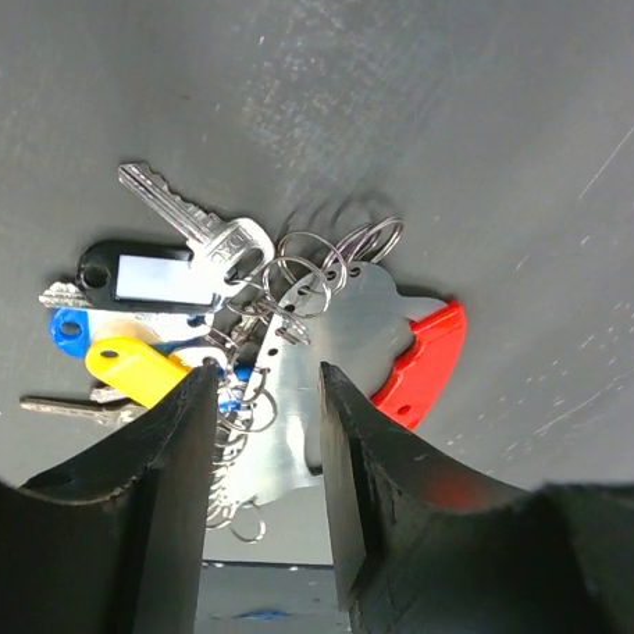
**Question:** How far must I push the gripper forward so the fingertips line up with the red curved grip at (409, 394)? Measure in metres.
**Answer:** 0.036 m

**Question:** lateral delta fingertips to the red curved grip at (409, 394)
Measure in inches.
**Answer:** 2.4 in right

